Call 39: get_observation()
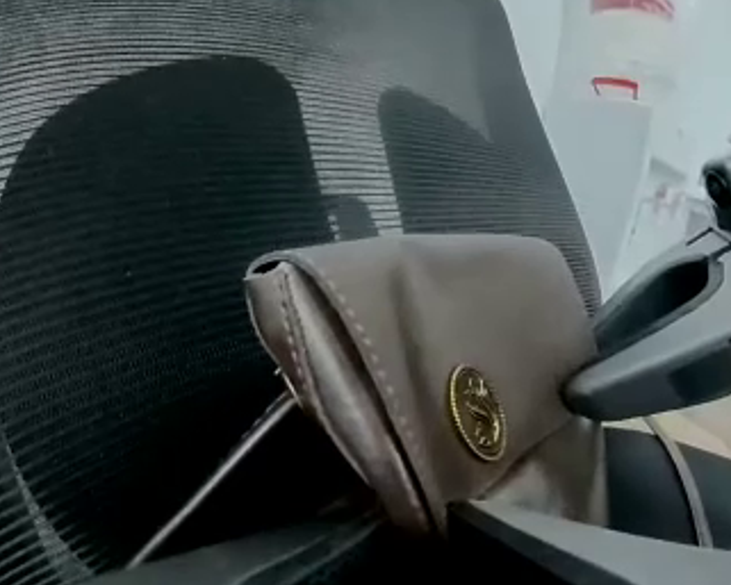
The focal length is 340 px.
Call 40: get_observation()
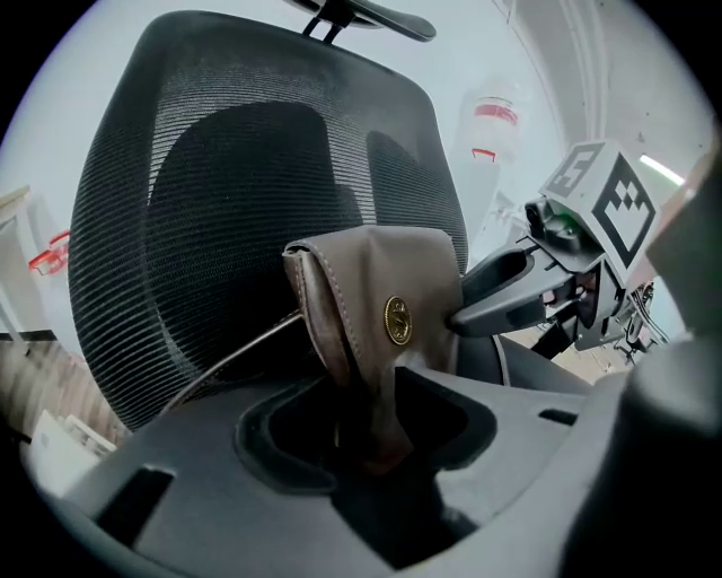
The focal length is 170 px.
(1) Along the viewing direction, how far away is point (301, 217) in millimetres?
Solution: 113 mm.
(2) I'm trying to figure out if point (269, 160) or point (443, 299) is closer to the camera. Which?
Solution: Point (269, 160).
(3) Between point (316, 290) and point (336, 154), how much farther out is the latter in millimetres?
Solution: 46 mm.
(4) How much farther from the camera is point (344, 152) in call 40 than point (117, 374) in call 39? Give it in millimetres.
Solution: 36 mm.
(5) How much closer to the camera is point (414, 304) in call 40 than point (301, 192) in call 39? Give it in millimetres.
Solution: 30 mm.
